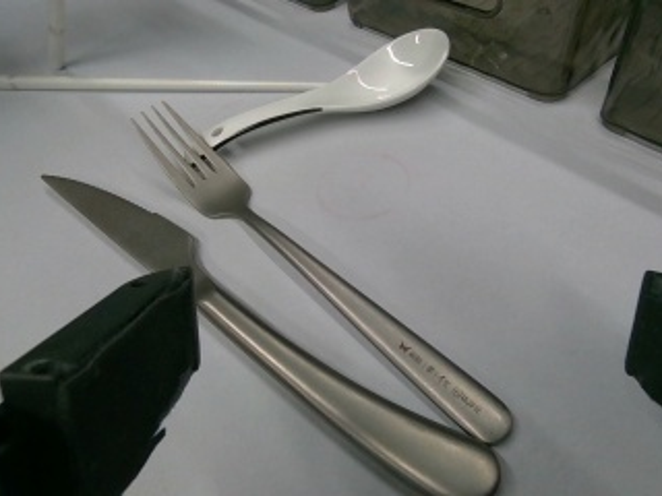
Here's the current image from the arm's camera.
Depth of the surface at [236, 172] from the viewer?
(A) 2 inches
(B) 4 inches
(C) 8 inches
(C)
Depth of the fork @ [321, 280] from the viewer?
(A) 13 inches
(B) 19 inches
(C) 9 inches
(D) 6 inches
(D)
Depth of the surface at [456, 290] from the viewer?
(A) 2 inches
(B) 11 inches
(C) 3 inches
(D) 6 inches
(D)
